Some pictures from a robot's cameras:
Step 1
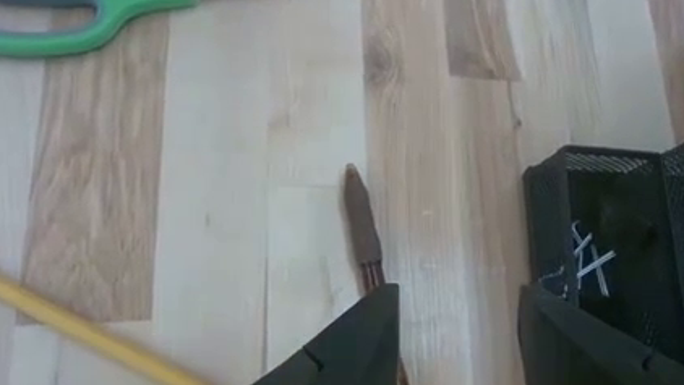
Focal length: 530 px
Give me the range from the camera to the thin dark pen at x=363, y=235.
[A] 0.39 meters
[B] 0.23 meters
B
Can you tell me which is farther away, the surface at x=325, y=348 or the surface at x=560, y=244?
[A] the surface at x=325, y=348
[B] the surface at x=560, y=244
B
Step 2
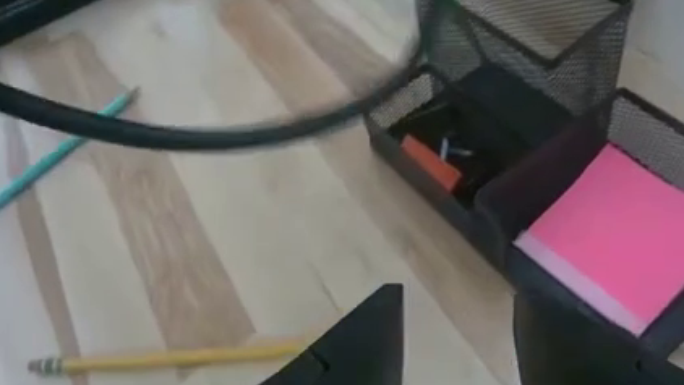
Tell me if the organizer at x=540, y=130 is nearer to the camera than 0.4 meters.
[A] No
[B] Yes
B
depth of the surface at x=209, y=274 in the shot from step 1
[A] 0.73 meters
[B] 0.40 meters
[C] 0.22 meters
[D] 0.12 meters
C
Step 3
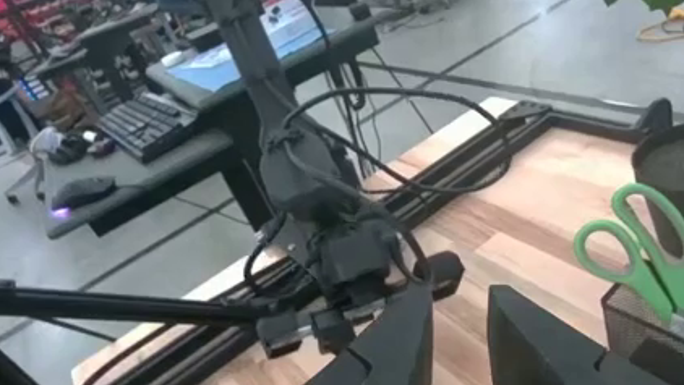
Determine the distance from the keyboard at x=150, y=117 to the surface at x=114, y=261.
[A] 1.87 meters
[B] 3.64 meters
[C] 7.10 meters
A
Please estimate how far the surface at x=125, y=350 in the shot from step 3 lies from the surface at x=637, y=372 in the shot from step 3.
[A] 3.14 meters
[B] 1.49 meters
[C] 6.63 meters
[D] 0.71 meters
D
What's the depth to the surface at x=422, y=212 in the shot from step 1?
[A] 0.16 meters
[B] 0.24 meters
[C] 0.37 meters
B
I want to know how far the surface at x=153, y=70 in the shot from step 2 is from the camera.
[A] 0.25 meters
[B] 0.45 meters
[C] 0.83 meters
B
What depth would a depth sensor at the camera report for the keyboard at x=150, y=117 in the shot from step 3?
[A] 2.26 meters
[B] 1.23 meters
B
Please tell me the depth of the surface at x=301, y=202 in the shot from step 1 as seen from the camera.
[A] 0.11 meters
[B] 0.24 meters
B
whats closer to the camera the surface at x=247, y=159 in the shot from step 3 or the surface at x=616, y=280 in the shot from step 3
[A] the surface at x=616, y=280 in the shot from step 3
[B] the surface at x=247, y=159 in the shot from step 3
A
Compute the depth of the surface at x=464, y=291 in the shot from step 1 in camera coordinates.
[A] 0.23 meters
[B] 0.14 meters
A
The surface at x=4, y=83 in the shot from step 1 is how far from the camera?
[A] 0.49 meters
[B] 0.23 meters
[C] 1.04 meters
B
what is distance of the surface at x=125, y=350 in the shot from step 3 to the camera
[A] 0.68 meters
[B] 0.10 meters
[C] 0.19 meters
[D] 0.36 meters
A
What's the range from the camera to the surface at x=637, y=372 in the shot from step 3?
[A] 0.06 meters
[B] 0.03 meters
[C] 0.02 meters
A
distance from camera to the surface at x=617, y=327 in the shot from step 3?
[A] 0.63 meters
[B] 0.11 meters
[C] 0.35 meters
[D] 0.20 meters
C
